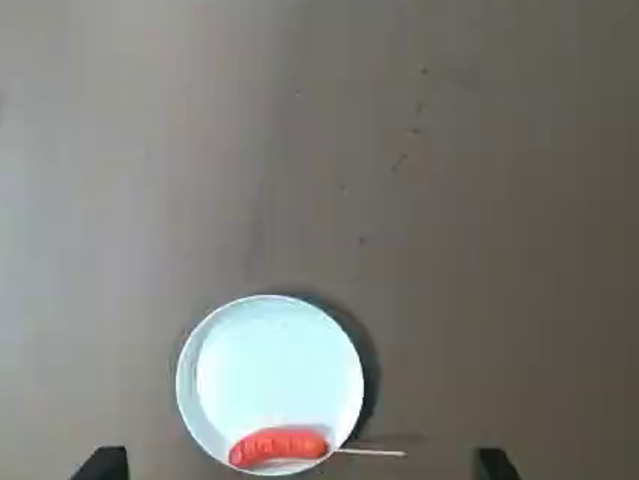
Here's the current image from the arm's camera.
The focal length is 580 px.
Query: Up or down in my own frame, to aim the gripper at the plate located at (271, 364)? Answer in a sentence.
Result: The gripper should go down.
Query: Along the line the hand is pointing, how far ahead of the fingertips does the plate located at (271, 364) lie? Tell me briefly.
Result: 416 mm along the approach axis.
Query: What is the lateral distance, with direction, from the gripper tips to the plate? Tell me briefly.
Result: Roughly 59 mm left for the plate.
